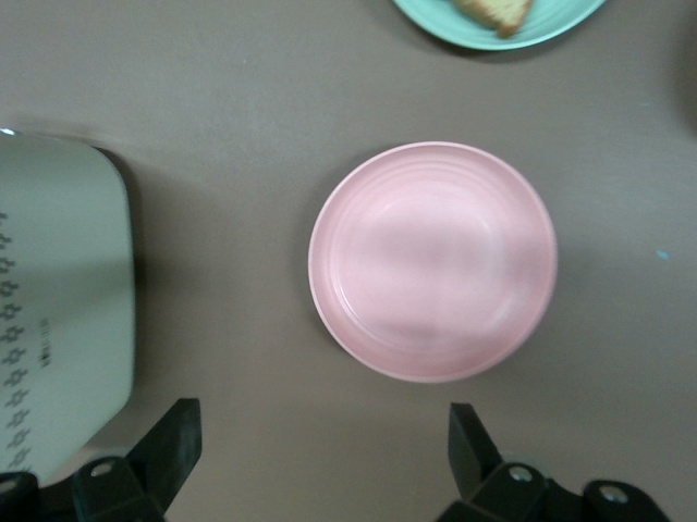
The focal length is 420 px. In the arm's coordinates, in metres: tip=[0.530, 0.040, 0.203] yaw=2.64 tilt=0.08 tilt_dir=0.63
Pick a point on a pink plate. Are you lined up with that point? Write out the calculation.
Pink plate: pixel (431, 265)
Where the gripper would land: (348, 299)
Offset right in the image ≈ 0.072 m
Offset up in the image ≈ 0.029 m
Image right, in the arm's axes = (cos(yaw), sin(yaw)) = (cos(2.64), sin(2.64)) = (-0.877, 0.481)
Image up, in the arm's axes = (-sin(yaw), cos(yaw)) = (-0.481, -0.877)
Move = offset right × image right + offset up × image up = 0.072 × (-0.877, 0.481) + 0.029 × (-0.481, -0.877) = (-0.077, 0.009) m
Target = tip + move = (0.530, 0.040) + (-0.077, 0.009) = (0.453, 0.049) m
Distance to move = √((-0.077)² + 0.009²) = 0.078 m
Lined up (within 0.02 m)? 0.078 ≥ 0.02, so no
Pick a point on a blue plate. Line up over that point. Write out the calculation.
Blue plate: pixel (550, 16)
Where the gripper would land: (348, 299)
Offset right in the image ≈ 0.154 m
Offset up in the image ≈ 0.217 m
Image right, in the arm's axes = (cos(yaw), sin(yaw)) = (cos(2.64), sin(2.64)) = (-0.877, 0.481)
Image up, in the arm's axes = (-sin(yaw), cos(yaw)) = (-0.481, -0.877)
Move = offset right × image right + offset up × image up = 0.154 × (-0.877, 0.481) + 0.217 × (-0.481, -0.877) = (-0.239, -0.116) m
Target = tip + move = (0.530, 0.040) + (-0.239, -0.116) = (0.291, -0.076) m
Distance to move = √((-0.239)² + (-0.116)²) = 0.266 m
Already lined up (within 0.02 m)? 0.266 ≥ 0.02, so no
